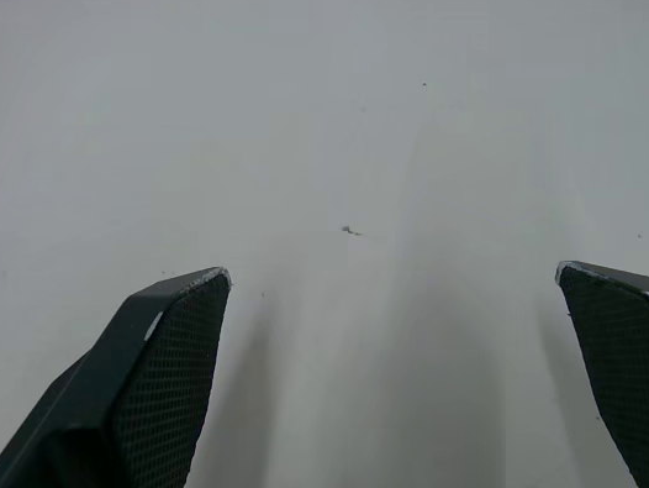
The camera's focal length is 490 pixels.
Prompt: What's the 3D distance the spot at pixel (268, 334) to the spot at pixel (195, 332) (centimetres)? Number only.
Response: 4

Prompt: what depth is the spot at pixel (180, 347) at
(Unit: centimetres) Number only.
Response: 8

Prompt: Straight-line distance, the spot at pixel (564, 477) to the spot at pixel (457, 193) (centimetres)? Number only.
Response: 9

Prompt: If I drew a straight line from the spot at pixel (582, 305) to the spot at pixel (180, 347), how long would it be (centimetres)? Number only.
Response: 8

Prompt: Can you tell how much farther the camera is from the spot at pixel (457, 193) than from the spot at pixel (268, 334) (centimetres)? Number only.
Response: 3

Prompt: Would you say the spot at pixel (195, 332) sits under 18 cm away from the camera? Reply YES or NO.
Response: YES

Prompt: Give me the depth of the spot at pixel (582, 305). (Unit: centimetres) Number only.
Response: 9

